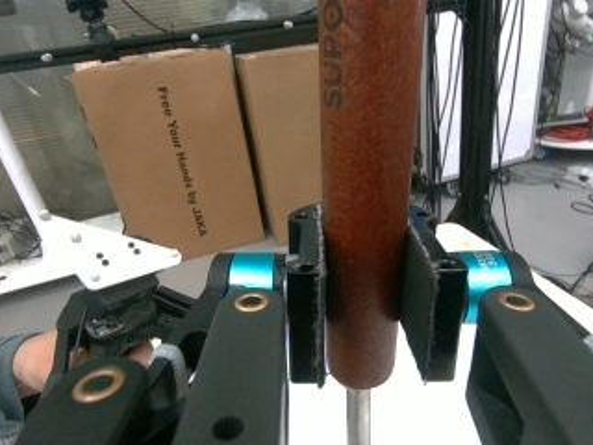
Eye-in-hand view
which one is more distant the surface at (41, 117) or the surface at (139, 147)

surface at (41, 117)

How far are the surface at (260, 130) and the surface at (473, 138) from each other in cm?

88

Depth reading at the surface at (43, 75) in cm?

226

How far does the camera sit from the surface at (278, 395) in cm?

5

